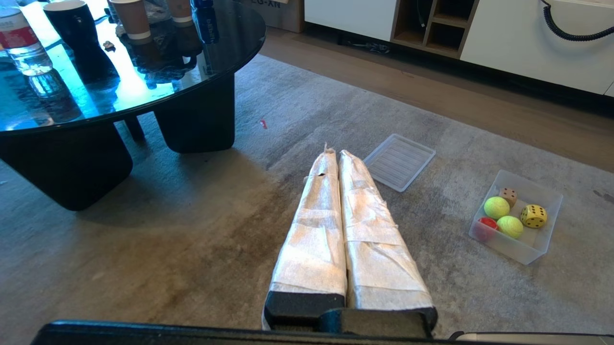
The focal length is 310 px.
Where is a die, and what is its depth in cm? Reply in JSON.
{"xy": [534, 216], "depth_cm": 88.4}
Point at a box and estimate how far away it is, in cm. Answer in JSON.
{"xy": [525, 248], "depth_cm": 79.4}
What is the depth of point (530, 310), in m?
0.738
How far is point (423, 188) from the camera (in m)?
1.031
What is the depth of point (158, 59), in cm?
76.4
